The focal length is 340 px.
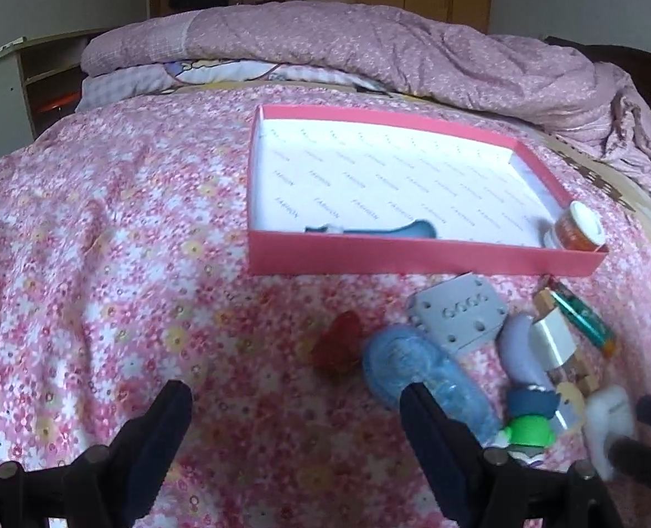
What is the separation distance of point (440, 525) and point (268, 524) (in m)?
0.074

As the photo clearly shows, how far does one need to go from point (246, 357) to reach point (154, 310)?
0.057 metres

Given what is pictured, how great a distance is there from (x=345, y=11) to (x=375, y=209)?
0.770 m

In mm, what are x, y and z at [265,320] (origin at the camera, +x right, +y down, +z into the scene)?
(-30, 28, 168)

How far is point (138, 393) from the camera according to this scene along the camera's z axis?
131 mm

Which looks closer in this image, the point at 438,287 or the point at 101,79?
the point at 438,287

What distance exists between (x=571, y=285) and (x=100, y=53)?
0.983 m

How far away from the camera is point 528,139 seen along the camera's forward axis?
52.2cm

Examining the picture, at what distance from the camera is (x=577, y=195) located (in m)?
0.301

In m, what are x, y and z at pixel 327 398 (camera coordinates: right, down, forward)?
(0.002, 0.060, 0.145)

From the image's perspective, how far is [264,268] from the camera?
182mm

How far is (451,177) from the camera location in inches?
11.25

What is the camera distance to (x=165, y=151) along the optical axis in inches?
10.85

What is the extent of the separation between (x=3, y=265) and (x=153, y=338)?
0.449 ft

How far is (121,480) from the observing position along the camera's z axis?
0.052m

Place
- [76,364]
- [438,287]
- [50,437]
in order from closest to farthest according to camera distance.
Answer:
[50,437]
[76,364]
[438,287]

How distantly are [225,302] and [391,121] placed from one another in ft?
0.774

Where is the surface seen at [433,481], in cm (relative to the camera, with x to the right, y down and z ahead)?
(3.1, 5.8, 7.6)

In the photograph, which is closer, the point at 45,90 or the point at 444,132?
the point at 444,132

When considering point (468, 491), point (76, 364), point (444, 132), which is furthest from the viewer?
point (444, 132)

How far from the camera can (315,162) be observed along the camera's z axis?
268 mm

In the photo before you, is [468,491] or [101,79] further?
[101,79]

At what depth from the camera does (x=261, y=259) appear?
0.175m
